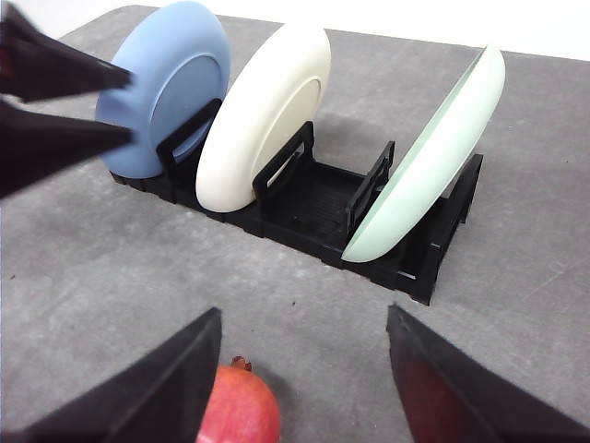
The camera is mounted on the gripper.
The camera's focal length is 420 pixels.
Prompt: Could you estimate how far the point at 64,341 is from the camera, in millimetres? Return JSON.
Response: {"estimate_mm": 373}

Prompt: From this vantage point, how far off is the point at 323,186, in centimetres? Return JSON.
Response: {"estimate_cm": 47.0}

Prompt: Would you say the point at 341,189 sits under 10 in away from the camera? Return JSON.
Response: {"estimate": false}

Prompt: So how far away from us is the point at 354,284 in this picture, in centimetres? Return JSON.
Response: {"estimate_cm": 38.5}

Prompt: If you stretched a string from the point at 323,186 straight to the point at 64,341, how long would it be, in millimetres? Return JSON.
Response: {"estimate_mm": 293}

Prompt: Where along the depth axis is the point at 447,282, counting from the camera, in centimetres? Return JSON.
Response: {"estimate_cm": 37.6}

